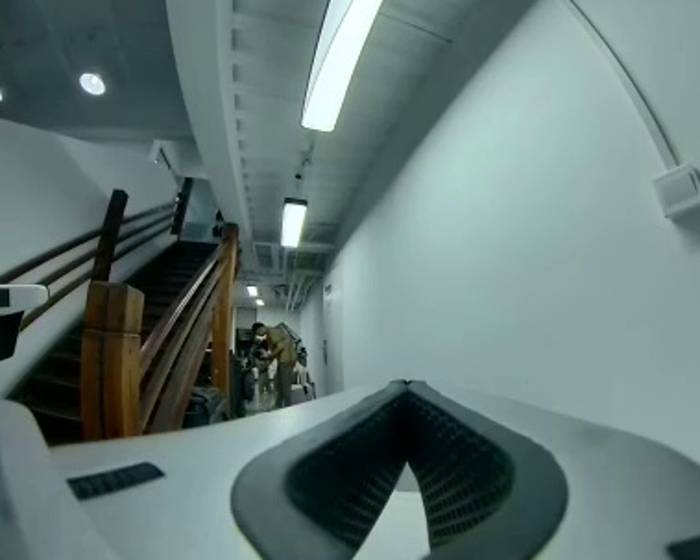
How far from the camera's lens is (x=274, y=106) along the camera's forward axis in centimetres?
173.9

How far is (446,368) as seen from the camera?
1177mm

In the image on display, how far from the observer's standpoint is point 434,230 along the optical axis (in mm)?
1298

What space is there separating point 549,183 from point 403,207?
1.097 m

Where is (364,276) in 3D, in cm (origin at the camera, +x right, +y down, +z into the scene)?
(12.7, -3.1, 244.7)

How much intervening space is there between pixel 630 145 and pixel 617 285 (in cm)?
33.7

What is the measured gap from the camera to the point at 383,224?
203.4 cm

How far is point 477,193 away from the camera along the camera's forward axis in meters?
0.970

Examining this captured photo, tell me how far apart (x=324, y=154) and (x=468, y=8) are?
5.230 feet

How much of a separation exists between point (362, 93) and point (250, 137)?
1.015 m

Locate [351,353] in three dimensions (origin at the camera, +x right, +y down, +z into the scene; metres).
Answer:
(0.007, 0.746, 2.814)

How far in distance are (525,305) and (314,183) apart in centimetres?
247.8

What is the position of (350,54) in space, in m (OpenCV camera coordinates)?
(-0.042, -0.949, 0.970)

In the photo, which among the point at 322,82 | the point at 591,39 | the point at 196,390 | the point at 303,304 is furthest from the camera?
the point at 303,304

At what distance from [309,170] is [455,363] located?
2.166 m

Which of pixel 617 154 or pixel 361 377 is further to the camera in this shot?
pixel 361 377

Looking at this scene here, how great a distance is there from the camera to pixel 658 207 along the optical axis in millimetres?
343

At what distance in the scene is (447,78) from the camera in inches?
45.71

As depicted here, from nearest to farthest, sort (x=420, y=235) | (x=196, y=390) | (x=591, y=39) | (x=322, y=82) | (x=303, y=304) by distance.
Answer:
(x=591, y=39), (x=322, y=82), (x=420, y=235), (x=196, y=390), (x=303, y=304)

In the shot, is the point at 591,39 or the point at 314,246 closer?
the point at 591,39

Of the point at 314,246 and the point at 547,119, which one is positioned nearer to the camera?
the point at 547,119

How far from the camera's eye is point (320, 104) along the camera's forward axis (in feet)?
4.196

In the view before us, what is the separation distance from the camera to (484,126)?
2.973 feet
